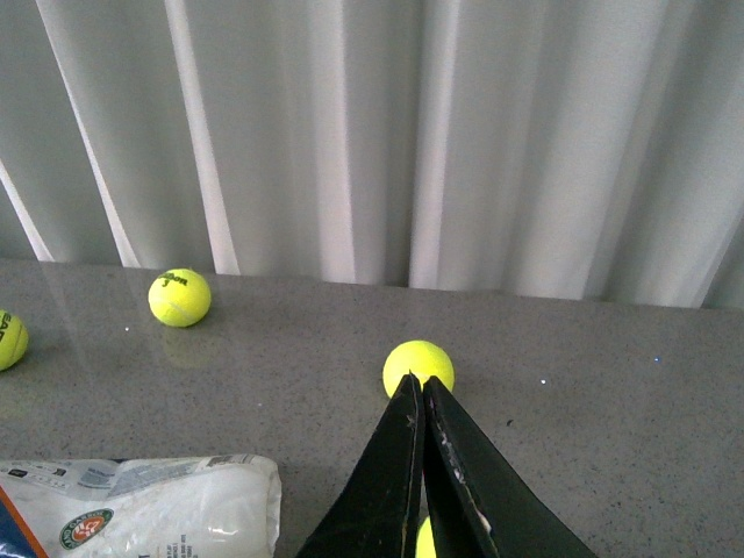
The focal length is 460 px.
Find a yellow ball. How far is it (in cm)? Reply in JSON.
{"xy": [419, 360], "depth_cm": 41.8}
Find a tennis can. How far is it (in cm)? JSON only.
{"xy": [164, 500], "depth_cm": 29.8}
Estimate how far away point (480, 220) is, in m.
0.596
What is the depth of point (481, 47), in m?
0.472
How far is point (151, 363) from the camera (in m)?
0.507
